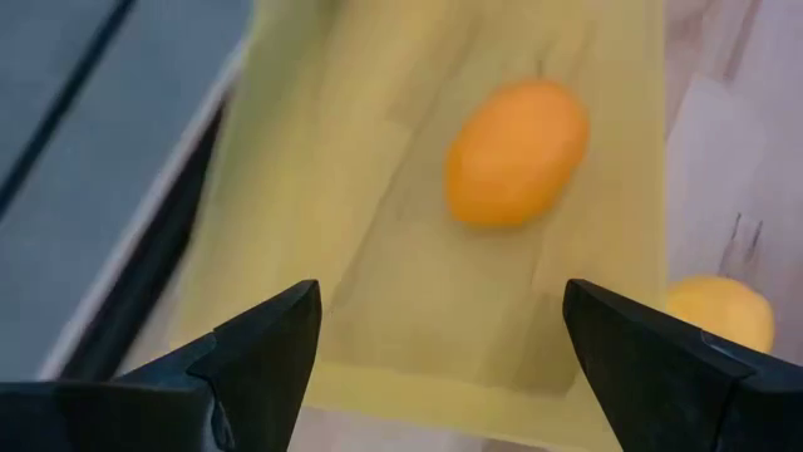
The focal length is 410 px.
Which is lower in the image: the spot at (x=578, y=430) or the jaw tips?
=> the spot at (x=578, y=430)
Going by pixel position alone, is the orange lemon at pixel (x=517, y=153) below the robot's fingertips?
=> no
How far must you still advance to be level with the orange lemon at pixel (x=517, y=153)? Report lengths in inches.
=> around 3.3 inches
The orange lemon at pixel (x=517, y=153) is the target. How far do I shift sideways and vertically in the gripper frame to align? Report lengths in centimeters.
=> right by 3.9 centimeters; up by 2.6 centimeters
